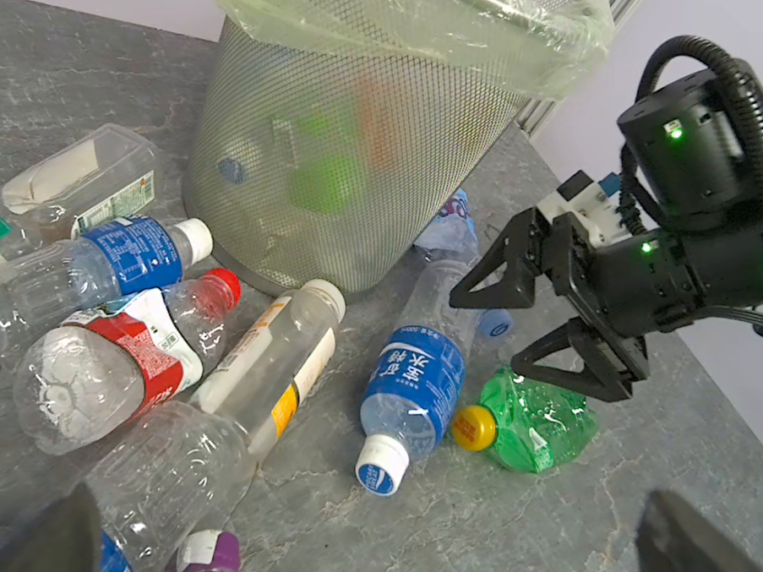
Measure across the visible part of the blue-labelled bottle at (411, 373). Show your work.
Real size ≈ 6.3 cm
Edge pixels: (378, 361), (459, 392)
Apparent size = √((459 - 378)² + (392 - 361)²) = 87 px
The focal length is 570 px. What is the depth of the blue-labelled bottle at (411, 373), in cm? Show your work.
Distance from the camera = focal length × real size / apparent size = 570 × 6.3 / 87 = 41.3 cm
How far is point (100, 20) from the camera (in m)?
0.64
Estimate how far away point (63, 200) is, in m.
0.38
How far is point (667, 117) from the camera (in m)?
0.31
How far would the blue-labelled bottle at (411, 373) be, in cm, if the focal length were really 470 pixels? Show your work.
Distance from the camera = focal length × real size / apparent size = 470 × 6.3 / 87 = 34.0 cm
